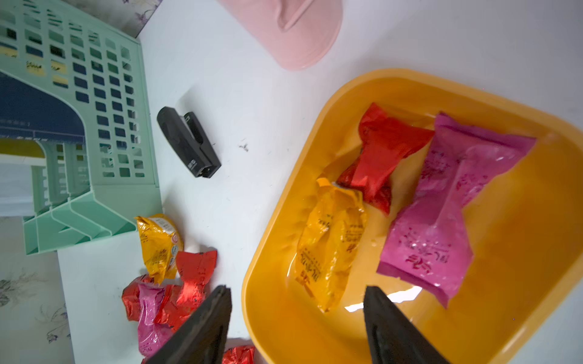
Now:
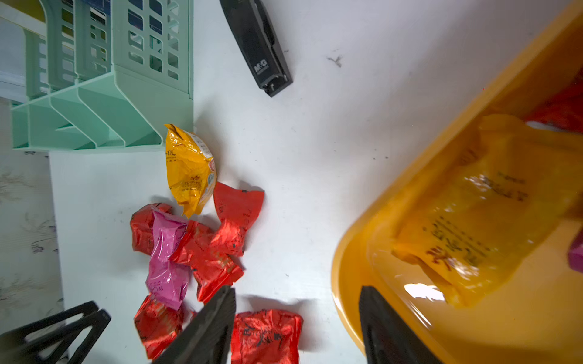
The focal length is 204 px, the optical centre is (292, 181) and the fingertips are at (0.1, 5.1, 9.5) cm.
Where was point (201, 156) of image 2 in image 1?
[165, 234]
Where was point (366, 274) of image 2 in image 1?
[285, 300]
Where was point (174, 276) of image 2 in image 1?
[160, 336]
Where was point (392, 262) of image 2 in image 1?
[298, 286]
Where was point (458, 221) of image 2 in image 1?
[313, 250]
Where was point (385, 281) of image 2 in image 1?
[303, 303]
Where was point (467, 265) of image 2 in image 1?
[316, 280]
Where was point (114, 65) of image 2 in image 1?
[92, 186]
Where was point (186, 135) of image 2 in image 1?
[150, 221]
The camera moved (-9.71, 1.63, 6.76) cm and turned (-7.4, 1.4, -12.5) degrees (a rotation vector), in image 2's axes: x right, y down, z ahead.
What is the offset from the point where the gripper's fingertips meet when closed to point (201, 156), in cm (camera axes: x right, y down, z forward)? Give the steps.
Match in image 1: (165, 234)
Lens distortion: small
Without the rotation = (165, 234) rotated by (7.4, -1.4, 12.5) degrees = (154, 178)
Disparity in x = 154 − 201 = -47 px
Pixels from centre = 154 − 292 = -138 px
Depth = (focal length × move right − pixels from centre × move ahead) / disparity = (204 × (-9.71) − (-138) × 6.76) / (-47) = (-1980.84 − (-932.88)) / (-47) = -1047.96 / (-47) = 22.3 cm
Right of the camera ≈ -9.9 cm
Down from the camera ≈ -2.5 cm
Offset = (right, down, depth) − fingertips = (-9.9, -2.5, 22.3) − (0.1, 5.1, 9.5) = (-10.0, -7.6, 12.8) cm
If I closed now, would that point be between the fingertips? no
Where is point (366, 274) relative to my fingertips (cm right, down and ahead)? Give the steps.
Match in image 1: (285, 300)
Lens distortion: small
Without the rotation = (285, 300) rotated by (7.4, -1.4, 12.5) degrees = (259, 263)
Disparity in x = 259 − 366 = -107 px
Pixels from centre = 259 − 292 = -33 px
Depth = (focal length × move right − pixels from centre × move ahead) / disparity = (204 × (-9.71) − (-33) × 6.76) / (-107) = (-1980.84 − (-223.08)) / (-107) = -1757.76 / (-107) = 16.4 cm
Right of the camera ≈ 6.0 cm
Down from the camera ≈ 7.0 cm
Offset = (right, down, depth) − fingertips = (6.0, 7.0, 16.4) − (0.1, 5.1, 9.5) = (5.9, 1.9, 6.9) cm
If I closed now, would that point be between the fingertips? no
